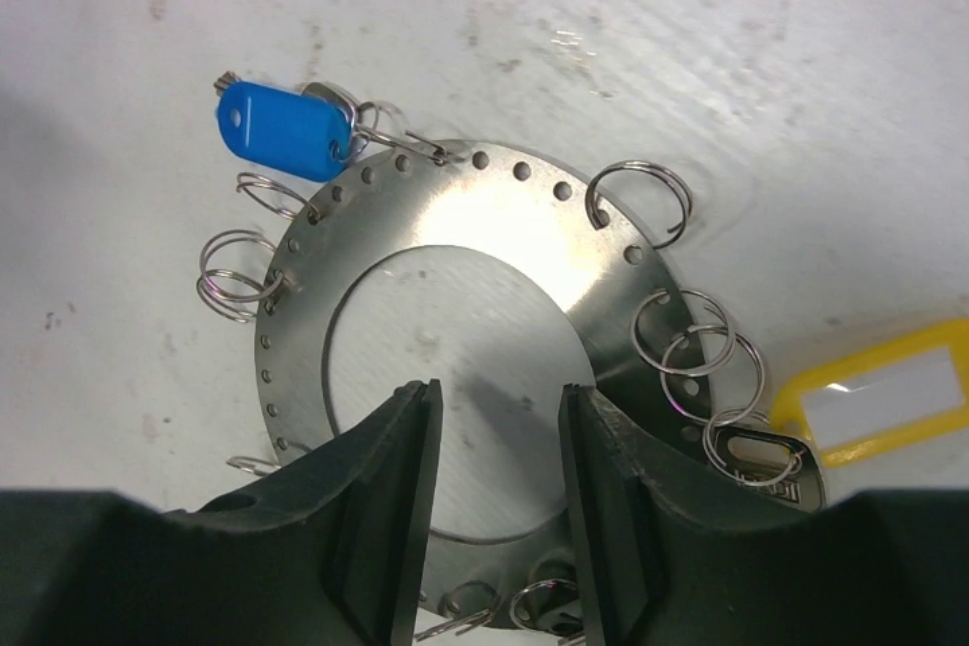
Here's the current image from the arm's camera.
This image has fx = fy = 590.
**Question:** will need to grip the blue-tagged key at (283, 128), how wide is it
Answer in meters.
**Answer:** 0.020 meters

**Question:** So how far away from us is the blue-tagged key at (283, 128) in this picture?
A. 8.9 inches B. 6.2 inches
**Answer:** B

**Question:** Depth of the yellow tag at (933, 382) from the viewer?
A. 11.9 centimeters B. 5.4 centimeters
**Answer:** A

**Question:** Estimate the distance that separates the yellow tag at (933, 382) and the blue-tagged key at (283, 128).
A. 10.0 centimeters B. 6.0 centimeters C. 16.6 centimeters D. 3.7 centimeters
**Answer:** C

